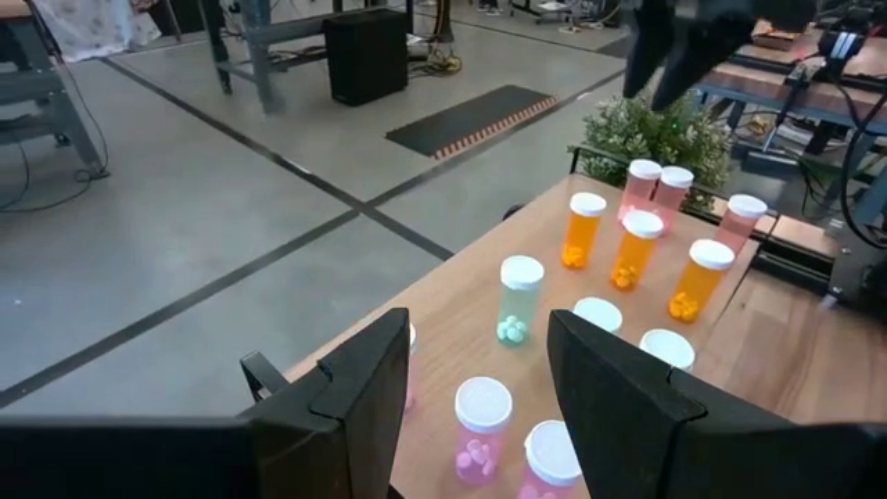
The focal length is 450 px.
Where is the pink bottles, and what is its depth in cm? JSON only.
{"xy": [482, 419], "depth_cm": 19.9}
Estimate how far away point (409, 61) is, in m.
3.90
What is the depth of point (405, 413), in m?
0.27
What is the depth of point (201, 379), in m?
1.43
